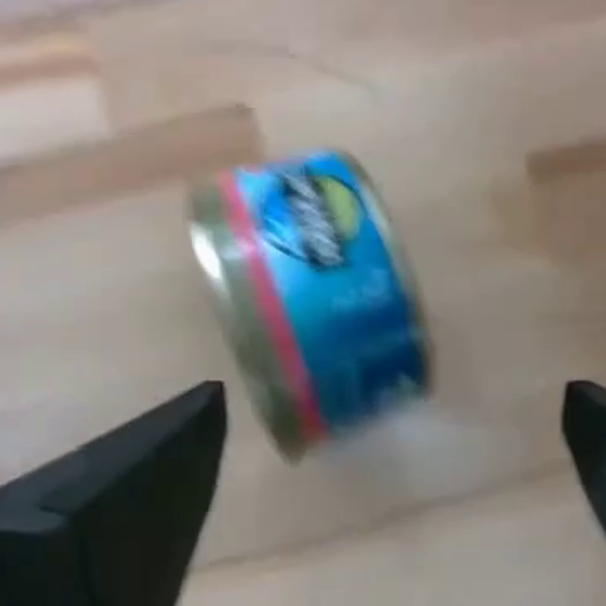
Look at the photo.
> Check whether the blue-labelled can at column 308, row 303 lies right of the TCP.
no
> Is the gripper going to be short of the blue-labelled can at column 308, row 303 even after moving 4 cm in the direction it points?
no
